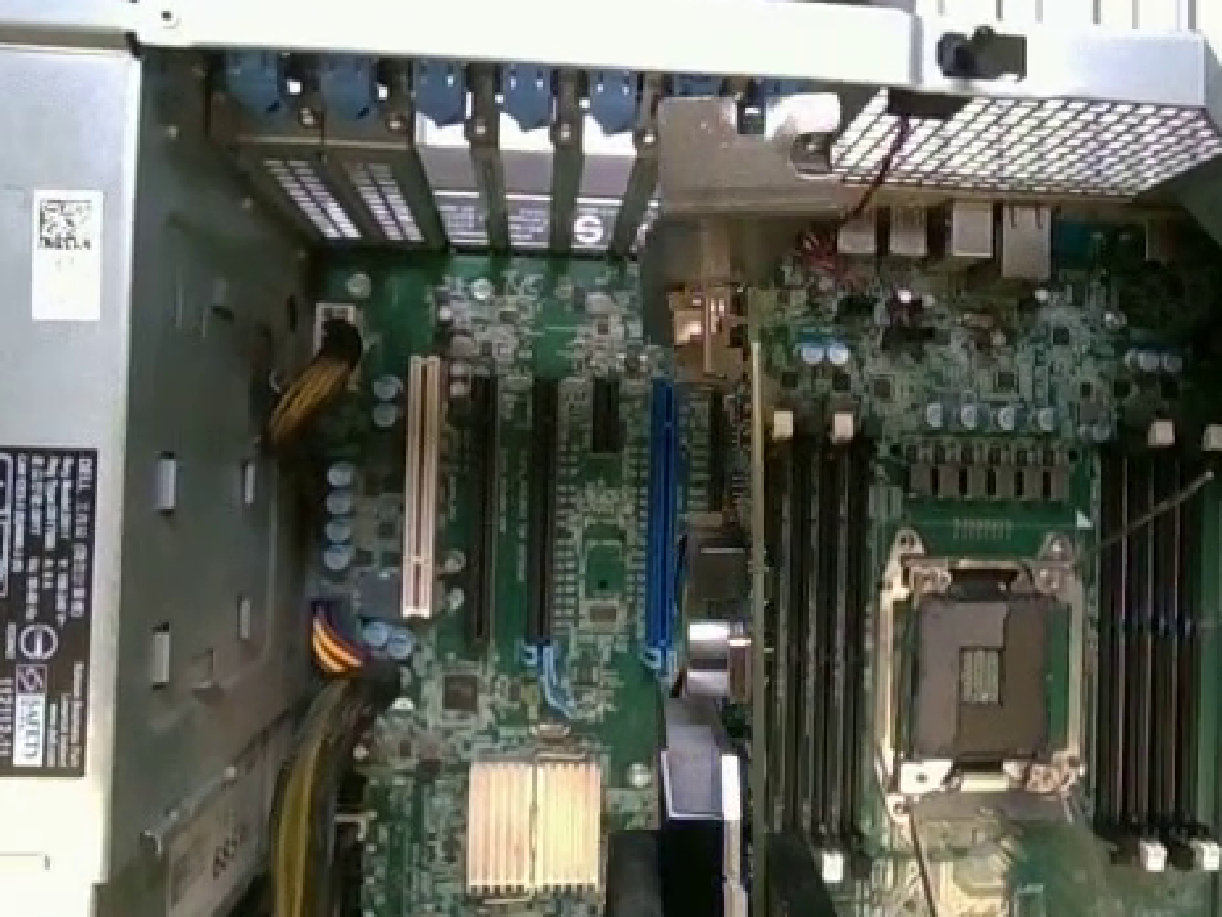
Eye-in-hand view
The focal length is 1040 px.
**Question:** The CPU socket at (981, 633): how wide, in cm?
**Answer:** approx. 7.6 cm

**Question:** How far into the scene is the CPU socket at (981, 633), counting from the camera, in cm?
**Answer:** approx. 36.7 cm

